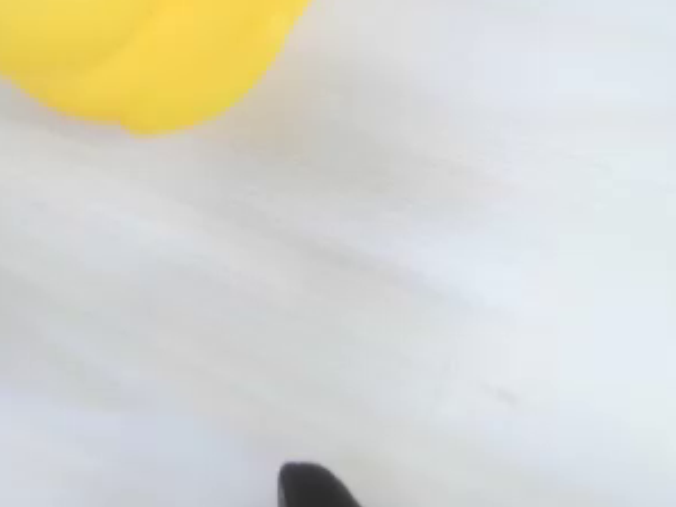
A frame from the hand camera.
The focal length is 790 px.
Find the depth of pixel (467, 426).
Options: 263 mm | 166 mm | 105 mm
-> 166 mm
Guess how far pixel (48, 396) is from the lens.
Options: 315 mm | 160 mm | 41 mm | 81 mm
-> 160 mm
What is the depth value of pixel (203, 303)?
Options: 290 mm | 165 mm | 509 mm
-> 165 mm
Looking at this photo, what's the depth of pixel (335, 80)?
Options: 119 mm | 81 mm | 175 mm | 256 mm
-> 175 mm
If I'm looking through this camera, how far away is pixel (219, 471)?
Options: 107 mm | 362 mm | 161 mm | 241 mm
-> 161 mm
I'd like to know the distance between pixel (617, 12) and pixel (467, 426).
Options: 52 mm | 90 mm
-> 90 mm
